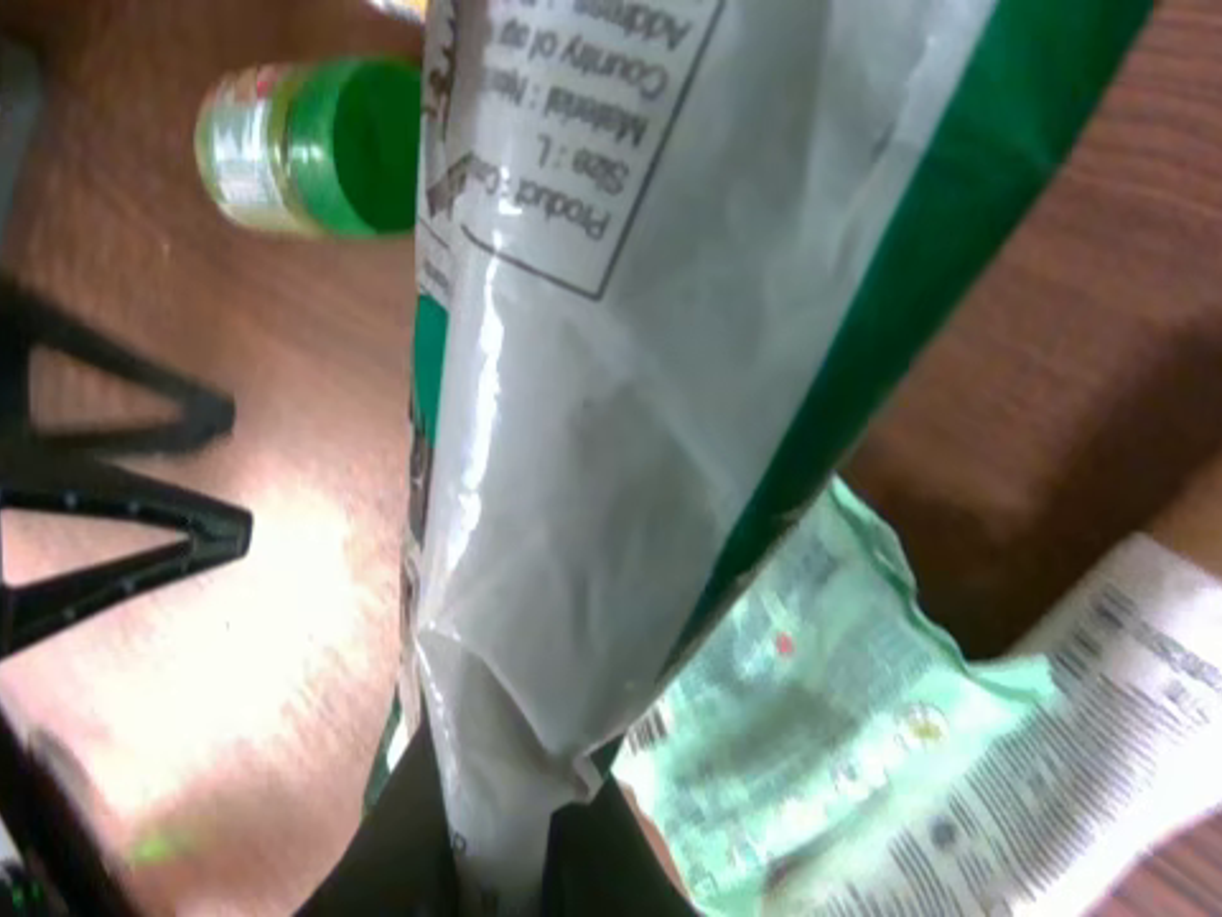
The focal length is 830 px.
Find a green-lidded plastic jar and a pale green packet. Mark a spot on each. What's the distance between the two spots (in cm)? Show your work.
Green-lidded plastic jar: pixel (306, 126), depth ≈ 29.8 cm
Pale green packet: pixel (826, 711), depth ≈ 20.6 cm
Gap across the image ≈ 23.8 cm
Depth gap = 29.8 − 20.6 = 9.2 cm
Straight-line distance = √(gap across the image² + depth gap²) = √(23.8² + 9.2²) = 25.5 cm
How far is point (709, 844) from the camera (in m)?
0.221
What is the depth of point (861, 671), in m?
0.201
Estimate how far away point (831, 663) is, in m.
0.208
